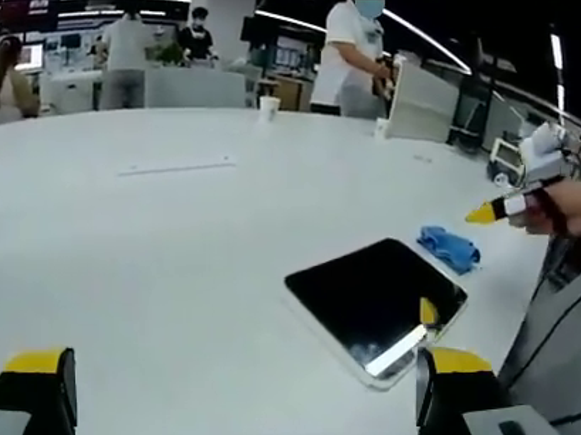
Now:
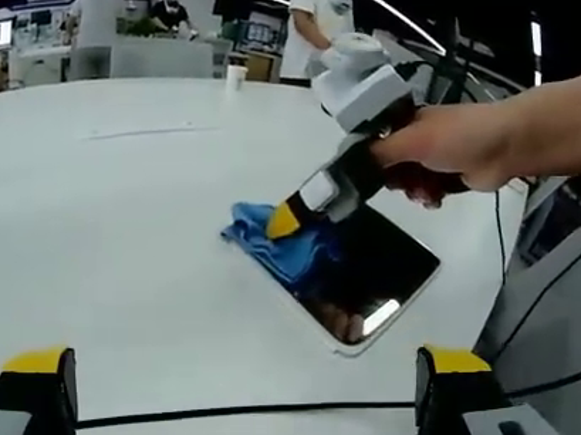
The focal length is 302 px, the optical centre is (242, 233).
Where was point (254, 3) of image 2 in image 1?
[281, 28]
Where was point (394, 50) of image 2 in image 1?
[418, 71]
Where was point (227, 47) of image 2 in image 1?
[257, 74]
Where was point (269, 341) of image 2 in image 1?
[305, 375]
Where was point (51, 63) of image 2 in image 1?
[83, 87]
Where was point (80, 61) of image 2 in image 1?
[111, 85]
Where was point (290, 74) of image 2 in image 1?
[321, 100]
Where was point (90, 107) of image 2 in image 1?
[126, 138]
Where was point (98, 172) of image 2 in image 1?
[139, 207]
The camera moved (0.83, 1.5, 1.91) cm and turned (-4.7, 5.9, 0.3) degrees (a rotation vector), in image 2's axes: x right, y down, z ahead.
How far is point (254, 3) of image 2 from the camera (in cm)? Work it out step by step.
Match in image 1: (281, 28)
Lens distortion: too large to triangulate
Depth ≈ 407.3 cm
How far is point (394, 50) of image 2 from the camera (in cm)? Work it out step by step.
Match in image 1: (418, 71)
Lens distortion: too large to triangulate
Depth ≈ 115.3 cm
